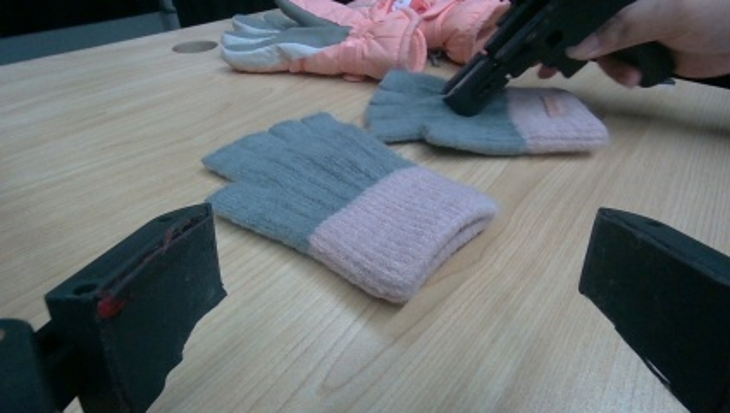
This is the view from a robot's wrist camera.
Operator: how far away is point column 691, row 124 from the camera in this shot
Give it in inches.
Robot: Approximately 11.2 inches
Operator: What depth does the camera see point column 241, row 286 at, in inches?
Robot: Approximately 6.3 inches
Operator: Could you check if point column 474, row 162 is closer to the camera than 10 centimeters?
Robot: No
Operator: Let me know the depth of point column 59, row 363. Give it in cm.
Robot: Approximately 5.6 centimeters
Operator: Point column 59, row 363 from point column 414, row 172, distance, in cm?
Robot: Approximately 16.6 centimeters
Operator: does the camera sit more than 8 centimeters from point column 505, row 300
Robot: Yes
